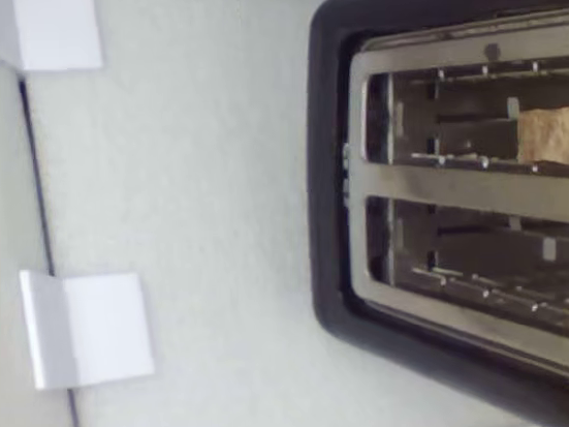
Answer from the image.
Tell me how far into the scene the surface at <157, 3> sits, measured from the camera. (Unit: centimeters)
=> Around 56.4 cm
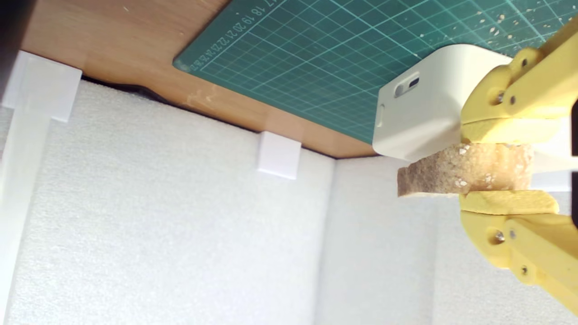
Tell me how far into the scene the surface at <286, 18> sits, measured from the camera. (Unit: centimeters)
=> Around 23.7 cm
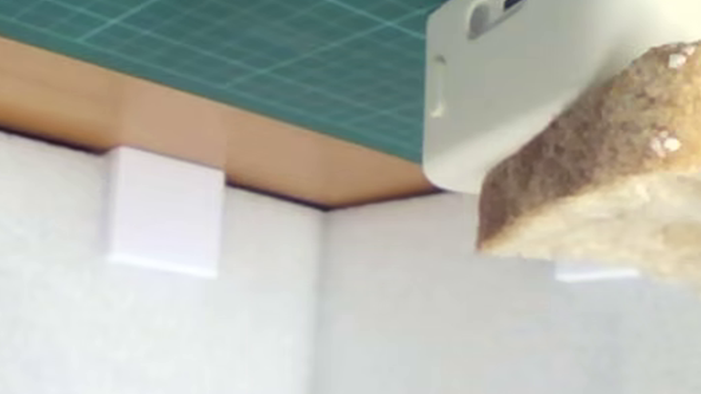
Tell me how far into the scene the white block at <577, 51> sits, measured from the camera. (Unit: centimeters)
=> Around 27.7 cm
